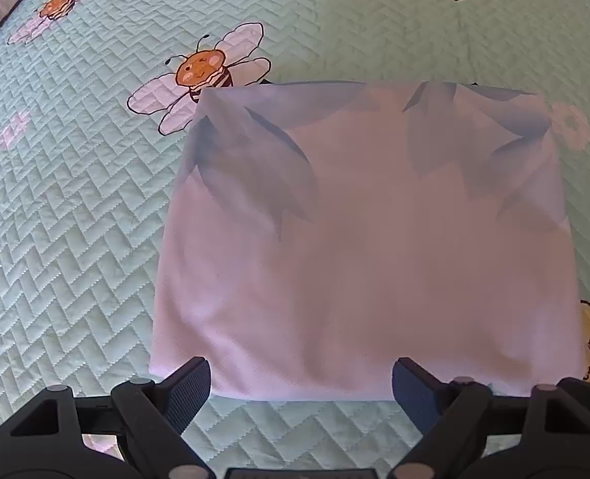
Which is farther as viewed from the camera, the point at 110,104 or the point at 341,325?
the point at 110,104

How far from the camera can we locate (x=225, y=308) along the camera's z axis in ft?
0.741

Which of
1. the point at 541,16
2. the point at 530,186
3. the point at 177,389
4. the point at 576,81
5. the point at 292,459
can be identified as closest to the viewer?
the point at 177,389

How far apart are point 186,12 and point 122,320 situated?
0.356 meters

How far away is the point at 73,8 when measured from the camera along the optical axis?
434mm

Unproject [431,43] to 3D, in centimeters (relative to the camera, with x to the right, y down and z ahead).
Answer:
(13.5, -19.8, 32.9)

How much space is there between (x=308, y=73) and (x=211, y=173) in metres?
0.142

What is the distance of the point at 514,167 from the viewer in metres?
0.246

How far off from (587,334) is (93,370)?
36.5 centimetres

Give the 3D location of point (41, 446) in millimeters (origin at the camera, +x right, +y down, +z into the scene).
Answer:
(-55, 43, 60)

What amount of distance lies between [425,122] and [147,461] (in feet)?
0.898

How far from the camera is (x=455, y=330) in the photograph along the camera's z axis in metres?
0.207

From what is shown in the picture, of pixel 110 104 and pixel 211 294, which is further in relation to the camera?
pixel 110 104

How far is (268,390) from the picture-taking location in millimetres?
211

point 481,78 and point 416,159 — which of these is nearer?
point 416,159

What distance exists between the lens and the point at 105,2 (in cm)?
42.7

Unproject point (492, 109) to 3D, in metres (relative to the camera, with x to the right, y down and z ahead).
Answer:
(0.159, -0.108, 0.269)

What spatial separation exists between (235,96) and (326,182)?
0.366ft

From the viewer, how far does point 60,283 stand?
270mm

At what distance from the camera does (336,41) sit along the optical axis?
33.9 cm

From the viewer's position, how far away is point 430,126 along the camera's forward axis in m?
0.265

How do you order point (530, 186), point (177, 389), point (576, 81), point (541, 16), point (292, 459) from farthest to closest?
point (541, 16) → point (576, 81) → point (530, 186) → point (292, 459) → point (177, 389)

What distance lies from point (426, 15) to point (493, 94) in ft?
0.466
